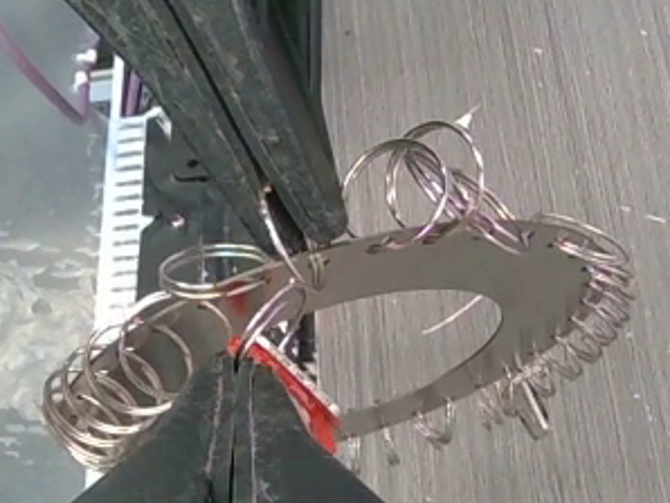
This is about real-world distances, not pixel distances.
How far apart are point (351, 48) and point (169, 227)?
17.5 centimetres

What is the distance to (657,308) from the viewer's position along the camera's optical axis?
507 mm

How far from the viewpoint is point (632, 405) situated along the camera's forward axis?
0.486m

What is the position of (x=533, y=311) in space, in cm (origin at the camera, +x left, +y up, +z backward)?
(-4.6, -1.4, -20.9)

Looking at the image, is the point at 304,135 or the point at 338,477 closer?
the point at 338,477

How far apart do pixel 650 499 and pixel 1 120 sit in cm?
48.0

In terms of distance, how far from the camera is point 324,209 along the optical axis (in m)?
0.155

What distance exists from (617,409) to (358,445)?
139mm

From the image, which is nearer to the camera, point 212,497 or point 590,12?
point 212,497

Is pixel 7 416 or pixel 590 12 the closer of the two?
pixel 7 416

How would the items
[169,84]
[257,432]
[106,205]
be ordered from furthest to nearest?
[106,205]
[169,84]
[257,432]

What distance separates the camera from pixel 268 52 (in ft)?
0.484

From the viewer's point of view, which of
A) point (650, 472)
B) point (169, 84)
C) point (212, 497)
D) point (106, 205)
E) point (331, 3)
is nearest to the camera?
point (212, 497)

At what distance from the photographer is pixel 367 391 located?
505mm

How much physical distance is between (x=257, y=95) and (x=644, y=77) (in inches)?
18.79

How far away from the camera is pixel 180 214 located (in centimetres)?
56.3

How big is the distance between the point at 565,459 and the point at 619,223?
14.3 centimetres

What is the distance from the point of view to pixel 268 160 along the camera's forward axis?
5.89 inches

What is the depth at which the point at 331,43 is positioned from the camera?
0.609 meters

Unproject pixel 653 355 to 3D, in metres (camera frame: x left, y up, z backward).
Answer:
(-0.172, -0.057, -0.496)

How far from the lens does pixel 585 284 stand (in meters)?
0.205

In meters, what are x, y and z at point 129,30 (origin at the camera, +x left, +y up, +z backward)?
(0.033, 0.036, -0.140)

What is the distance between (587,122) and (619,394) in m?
0.172
